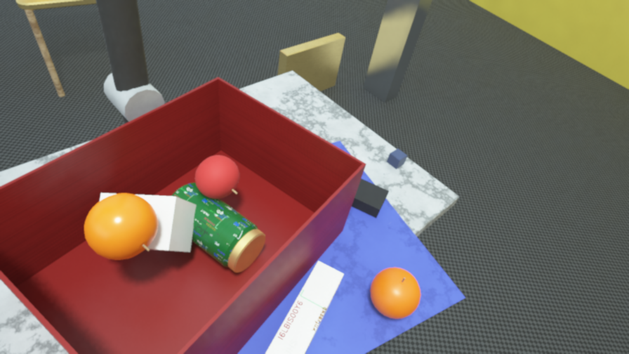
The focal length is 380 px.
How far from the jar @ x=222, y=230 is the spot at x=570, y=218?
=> ~1881 mm
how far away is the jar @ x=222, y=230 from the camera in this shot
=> ~555 mm
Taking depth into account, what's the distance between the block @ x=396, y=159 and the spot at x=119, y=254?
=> ~551 mm
